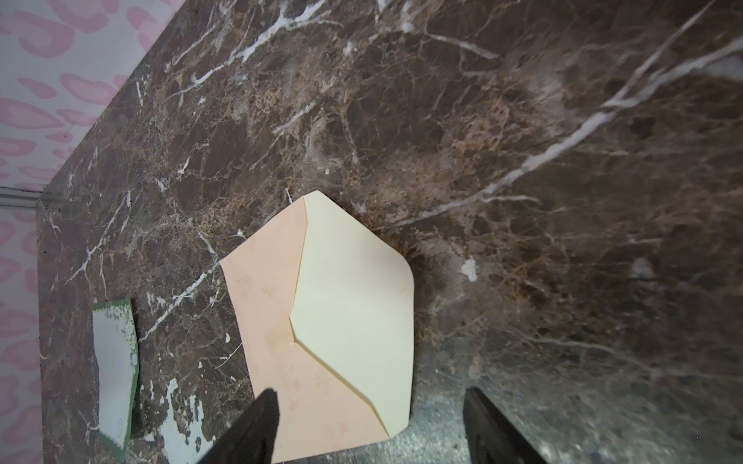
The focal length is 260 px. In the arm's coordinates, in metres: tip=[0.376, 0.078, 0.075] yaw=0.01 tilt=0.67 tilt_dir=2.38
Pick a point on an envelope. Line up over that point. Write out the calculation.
Envelope: at (321, 284)
Where the gripper would land: (422, 323)
Error right in the image ~ -0.074 m
Error up in the image ~ 0.014 m
Image right, in the arm's axes = (cos(yaw), sin(yaw)) = (cos(0.01), sin(0.01)) = (1.000, 0.010)
Image up, in the arm's axes = (-sin(yaw), cos(yaw)) = (-0.010, 1.000)
Move = error right * image right + error up * image up = -0.074 * (1.000, 0.010) + 0.014 * (-0.010, 1.000) = (-0.074, 0.013) m
Target = tip + move = (0.376, 0.078) + (-0.074, 0.013) = (0.302, 0.091) m
Distance to move = sqrt((-0.074)**2 + 0.013**2) = 0.075 m
Lined up to begin with (within 0.02 m)? 0.075 >= 0.02, so no
